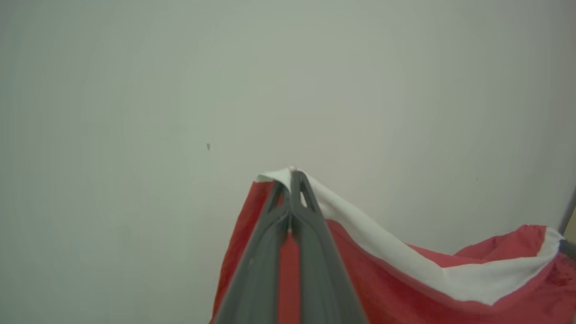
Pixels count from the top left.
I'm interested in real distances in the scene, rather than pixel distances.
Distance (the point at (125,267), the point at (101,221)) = 6.6 cm
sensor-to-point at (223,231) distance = 30.3 cm
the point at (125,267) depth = 26.0 cm
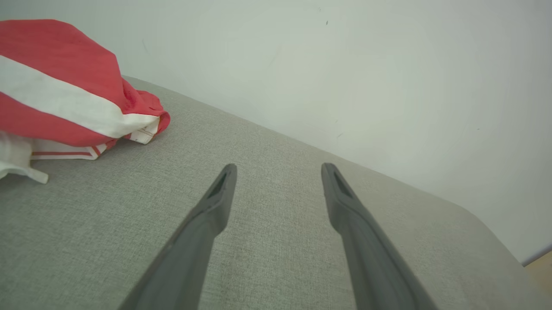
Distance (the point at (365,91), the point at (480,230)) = 46.7 cm
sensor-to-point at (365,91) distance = 58.5 cm
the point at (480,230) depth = 50.3 cm
